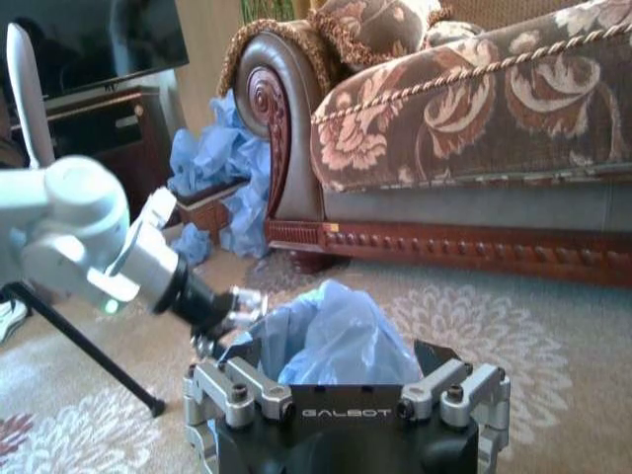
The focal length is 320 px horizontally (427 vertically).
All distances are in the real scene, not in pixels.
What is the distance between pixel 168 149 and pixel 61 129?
59.5 cm

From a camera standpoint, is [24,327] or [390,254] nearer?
[390,254]

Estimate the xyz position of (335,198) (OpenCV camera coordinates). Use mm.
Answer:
(48, -99, 965)

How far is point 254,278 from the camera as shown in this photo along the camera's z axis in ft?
3.979

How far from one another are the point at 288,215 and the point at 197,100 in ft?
5.413

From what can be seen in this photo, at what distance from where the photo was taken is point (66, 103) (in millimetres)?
1911

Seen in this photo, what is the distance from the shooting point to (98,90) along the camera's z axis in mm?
1973

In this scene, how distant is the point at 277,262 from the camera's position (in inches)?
50.33

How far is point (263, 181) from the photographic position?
1.399m

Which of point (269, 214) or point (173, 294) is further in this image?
point (269, 214)

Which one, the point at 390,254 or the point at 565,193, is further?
the point at 390,254

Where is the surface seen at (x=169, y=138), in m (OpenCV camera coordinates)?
(-1.062, -0.554, 2.277)

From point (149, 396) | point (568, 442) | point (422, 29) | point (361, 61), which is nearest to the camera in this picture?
point (568, 442)

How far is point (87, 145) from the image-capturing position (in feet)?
6.513

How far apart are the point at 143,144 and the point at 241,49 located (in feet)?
4.927

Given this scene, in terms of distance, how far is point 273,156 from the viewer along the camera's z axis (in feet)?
3.416

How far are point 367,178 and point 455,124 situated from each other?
0.722ft

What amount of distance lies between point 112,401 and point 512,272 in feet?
3.329

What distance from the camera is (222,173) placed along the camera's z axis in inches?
60.73

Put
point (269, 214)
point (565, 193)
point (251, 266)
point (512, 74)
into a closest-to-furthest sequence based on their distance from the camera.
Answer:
1. point (512, 74)
2. point (565, 193)
3. point (269, 214)
4. point (251, 266)

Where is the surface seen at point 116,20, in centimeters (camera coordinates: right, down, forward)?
(-124.3, -102.2, 195.8)

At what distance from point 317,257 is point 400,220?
0.375 meters

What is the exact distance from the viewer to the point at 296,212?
1.065 m
